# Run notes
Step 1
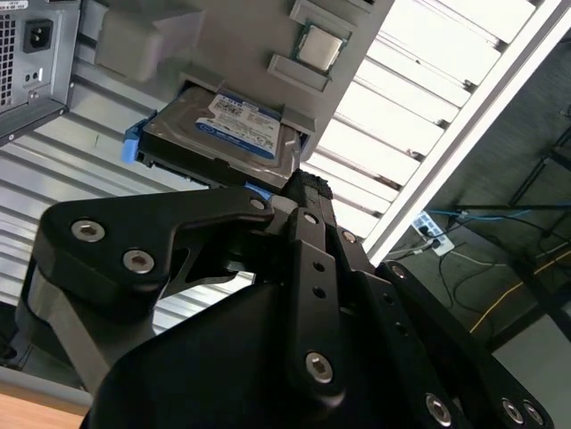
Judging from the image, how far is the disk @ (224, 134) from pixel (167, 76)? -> Approximately 13.6 cm.
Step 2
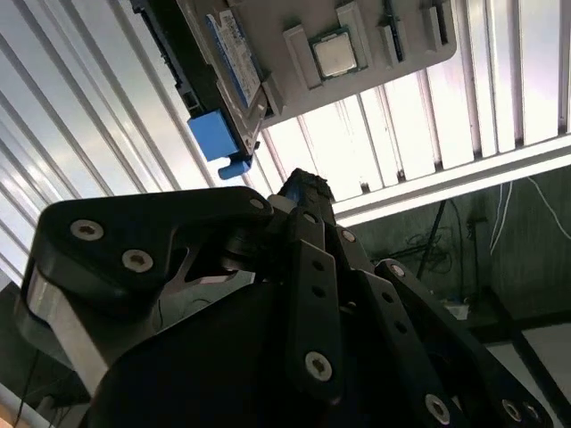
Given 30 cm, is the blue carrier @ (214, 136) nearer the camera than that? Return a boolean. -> True
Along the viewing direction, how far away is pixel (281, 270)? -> I'd estimate 9.9 cm.
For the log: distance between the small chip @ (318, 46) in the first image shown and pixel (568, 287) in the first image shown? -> Estimated: 170.1 cm.
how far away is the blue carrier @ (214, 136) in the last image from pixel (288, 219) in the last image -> Close to 10.2 cm.
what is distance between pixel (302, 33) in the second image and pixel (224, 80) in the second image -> roughly 13.6 cm
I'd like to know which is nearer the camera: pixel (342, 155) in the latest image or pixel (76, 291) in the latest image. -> Closer: pixel (76, 291) in the latest image
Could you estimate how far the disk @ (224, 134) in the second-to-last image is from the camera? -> Depth: 24.6 cm.
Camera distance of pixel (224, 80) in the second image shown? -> Its depth is about 20.1 cm.
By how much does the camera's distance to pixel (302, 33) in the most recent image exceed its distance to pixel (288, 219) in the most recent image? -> Roughly 18.1 cm.
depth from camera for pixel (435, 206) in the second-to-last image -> It's roughly 135.1 cm from the lens.
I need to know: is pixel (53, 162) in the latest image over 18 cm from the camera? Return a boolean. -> True
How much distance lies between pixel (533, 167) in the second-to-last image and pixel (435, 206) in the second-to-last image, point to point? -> Somewhere around 35.0 cm.
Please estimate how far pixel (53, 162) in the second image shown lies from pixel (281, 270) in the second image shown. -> 40.0 cm or so.
